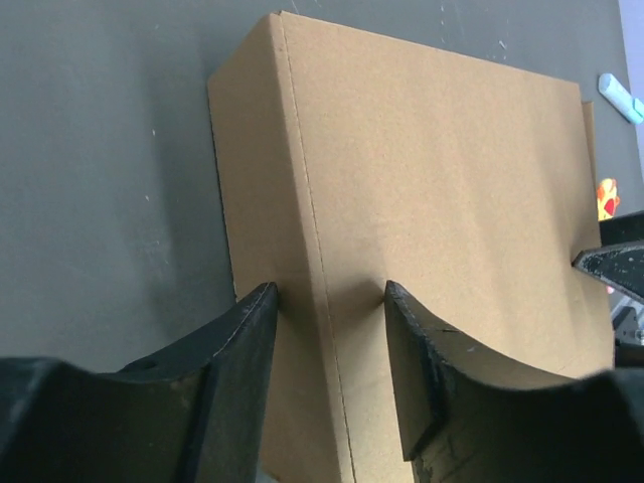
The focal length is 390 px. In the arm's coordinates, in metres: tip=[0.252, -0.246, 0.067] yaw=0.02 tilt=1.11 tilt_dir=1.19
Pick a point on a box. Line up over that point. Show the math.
Box: at (380, 158)
Spot straight below the gripper: (329, 292)
Error right in the image ≈ 0.016 m
Error up in the image ≈ 0.052 m
Image right, in the arm's axes = (cos(yaw), sin(yaw)) = (cos(0.02), sin(0.02)) = (1.000, 0.020)
Image up, in the arm's axes = (-sin(yaw), cos(yaw)) = (-0.020, 1.000)
Move = error right × image right + error up × image up = 0.016 × (1.000, 0.020) + 0.052 × (-0.020, 1.000) = (0.015, 0.052) m
New position = tip + move = (0.252, -0.246) + (0.015, 0.052) = (0.267, -0.194) m
Length of the move = √(0.015² + 0.052²) = 0.054 m
Lined up already (within 0.02 m)? 0.054 ≥ 0.02, so no
